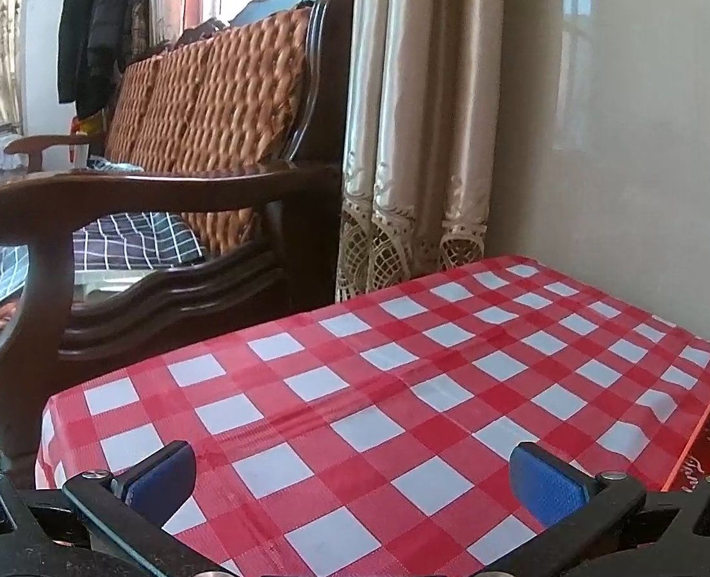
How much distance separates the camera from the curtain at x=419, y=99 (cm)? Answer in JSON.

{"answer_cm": 55.2}

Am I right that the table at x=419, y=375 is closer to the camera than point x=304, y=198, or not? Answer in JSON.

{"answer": true}

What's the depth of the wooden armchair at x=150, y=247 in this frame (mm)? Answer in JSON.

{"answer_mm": 853}

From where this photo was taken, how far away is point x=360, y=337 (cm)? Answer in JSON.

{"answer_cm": 36.7}

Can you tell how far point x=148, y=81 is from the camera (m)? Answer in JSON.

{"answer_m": 1.433}

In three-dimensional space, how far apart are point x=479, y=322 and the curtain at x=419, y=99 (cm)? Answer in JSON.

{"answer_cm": 30.1}

